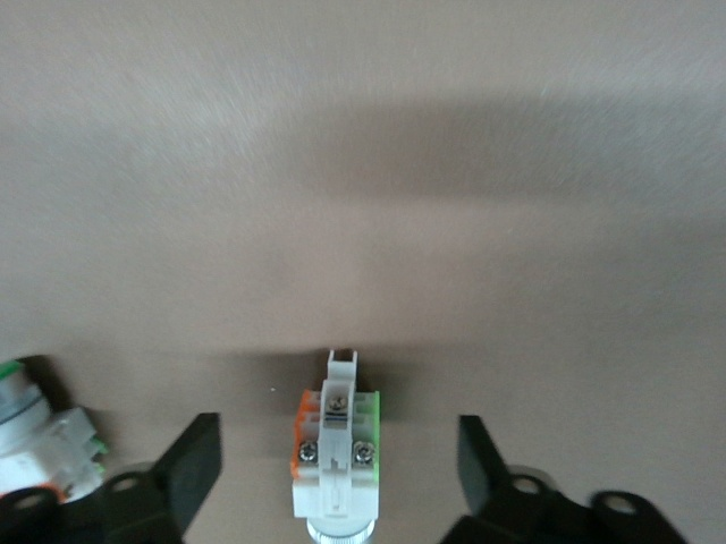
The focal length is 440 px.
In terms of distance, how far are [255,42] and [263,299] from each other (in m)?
0.09

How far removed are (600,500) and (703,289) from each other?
0.11m

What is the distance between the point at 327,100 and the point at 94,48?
0.254ft

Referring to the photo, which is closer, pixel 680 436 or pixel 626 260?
pixel 626 260

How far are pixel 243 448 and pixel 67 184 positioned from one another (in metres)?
0.12

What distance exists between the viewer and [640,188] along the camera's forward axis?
0.499 ft

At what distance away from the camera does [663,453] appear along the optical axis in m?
0.18

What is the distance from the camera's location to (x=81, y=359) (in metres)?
0.18

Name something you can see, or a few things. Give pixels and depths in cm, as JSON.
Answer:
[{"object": "white-grey red button", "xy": [335, 455], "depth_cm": 14.6}]

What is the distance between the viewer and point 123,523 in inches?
3.47

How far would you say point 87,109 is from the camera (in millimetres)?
148

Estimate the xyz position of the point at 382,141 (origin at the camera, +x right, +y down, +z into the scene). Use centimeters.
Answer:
(0.6, -4.6, 14.9)

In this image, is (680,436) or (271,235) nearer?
(271,235)

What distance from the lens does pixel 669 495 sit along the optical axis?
19.1 centimetres

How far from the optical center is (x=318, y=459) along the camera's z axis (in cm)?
14.8

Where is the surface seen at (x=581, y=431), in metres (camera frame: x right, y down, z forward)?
(0.090, 0.065, 0.183)

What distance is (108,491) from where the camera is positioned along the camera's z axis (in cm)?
10.4
